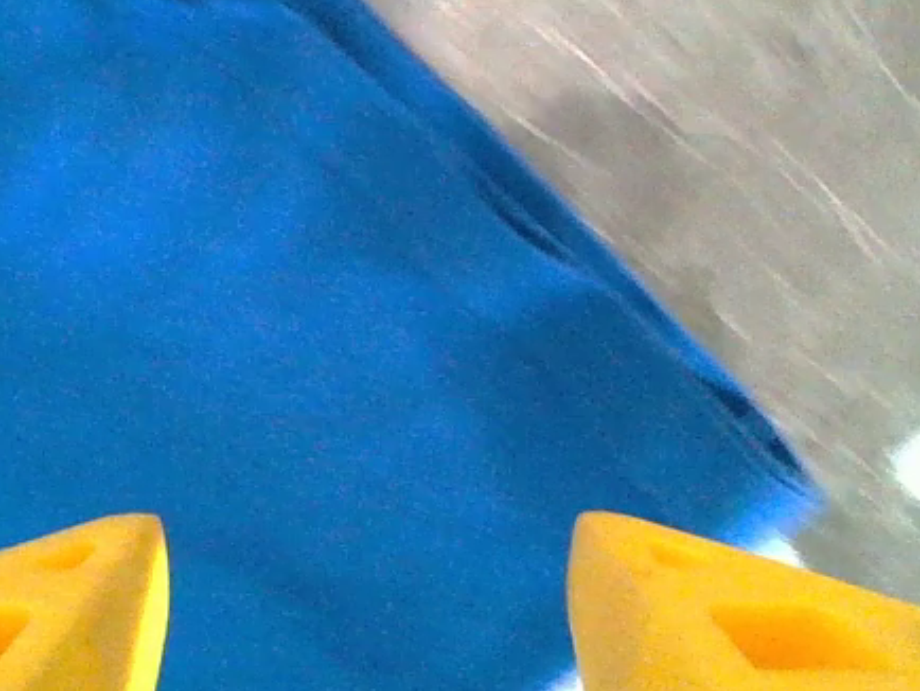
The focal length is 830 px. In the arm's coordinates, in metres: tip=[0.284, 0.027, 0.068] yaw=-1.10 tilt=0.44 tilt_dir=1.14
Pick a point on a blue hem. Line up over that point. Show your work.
Blue hem: at (206, 268)
Going straight down, the gripper lands at: (460, 397)
Error right in the picture ≈ -0.049 m
Error up in the picture ≈ 0.022 m
Picture right, in the arm's axes = (cos(yaw), sin(yaw)) = (cos(-1.10), sin(-1.10)) = (0.454, -0.891)
Picture up, in the arm's axes = (-sin(yaw), cos(yaw)) = (0.891, 0.454)
Move = error right × picture right + error up × picture up = -0.049 × (0.454, -0.891) + 0.022 × (0.891, 0.454) = (-0.003, 0.054) m
Target = tip + move = (0.284, 0.027) + (-0.003, 0.054) = (0.281, 0.081) m
Distance to move = √((-0.003)² + 0.054²) = 0.054 m
Already lined up (within 0.02 m)? 0.054 ≥ 0.02, so no
